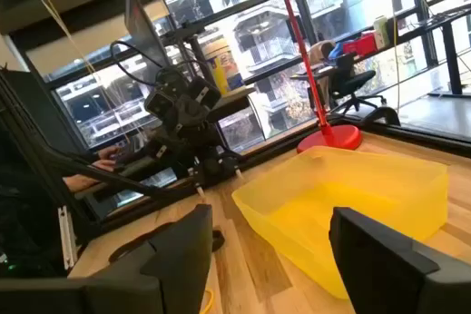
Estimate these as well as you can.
which way to nudge the arm for the shallow translucent yellow plastic bin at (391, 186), left or right
Reply in plain English.
Compared with the jaws, the shallow translucent yellow plastic bin is off to the right.
Does the TCP fall short of the shallow translucent yellow plastic bin after 20cm along its heading? (Y/N)
Y.
